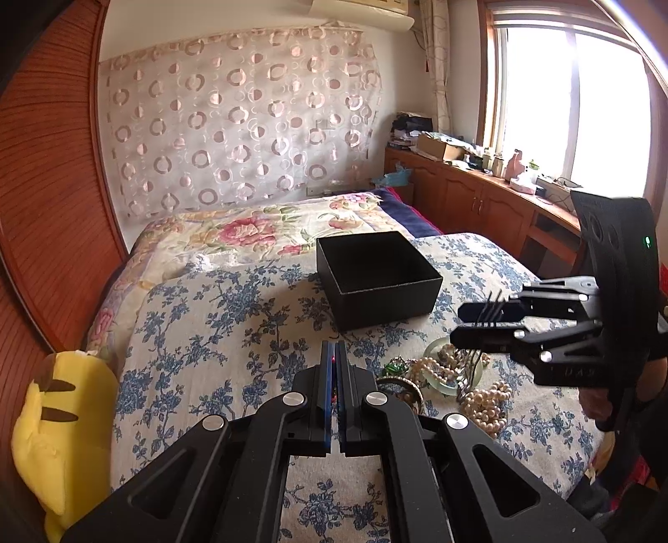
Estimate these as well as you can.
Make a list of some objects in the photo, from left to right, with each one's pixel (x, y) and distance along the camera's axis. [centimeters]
1. floral quilt: [167, 247], 95.8 cm
2. floral quilt: [226, 342], 27.5 cm
3. black open box: [370, 279], 37.2 cm
4. blue plastic bag: [401, 177], 185.9 cm
5. cardboard box: [441, 150], 154.6 cm
6. pearl necklace: [446, 375], 24.1 cm
7. pearl necklace: [482, 407], 19.2 cm
8. pink bottle: [514, 167], 120.1 cm

